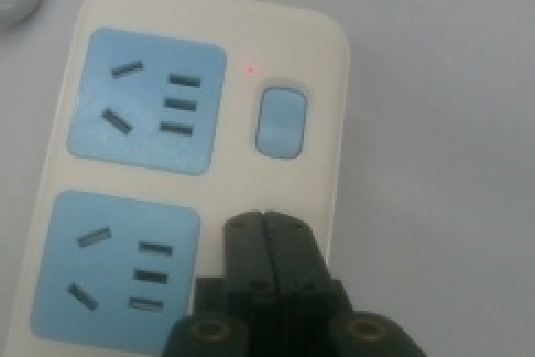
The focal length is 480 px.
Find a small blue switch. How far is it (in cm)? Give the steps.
Position in the image: (280, 137)
Endpoints: (281, 89), (281, 157)
Apparent span = 157 - 89 = 68 px
True span ≈ 1.8 cm
Depth = focal length × true span / apparent span = 480 × 1.8 / 68 = 12.7 cm
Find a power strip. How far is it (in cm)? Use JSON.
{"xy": [199, 128], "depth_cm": 11.6}
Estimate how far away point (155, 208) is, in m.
0.112
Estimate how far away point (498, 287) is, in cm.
14.4
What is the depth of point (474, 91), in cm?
15.4
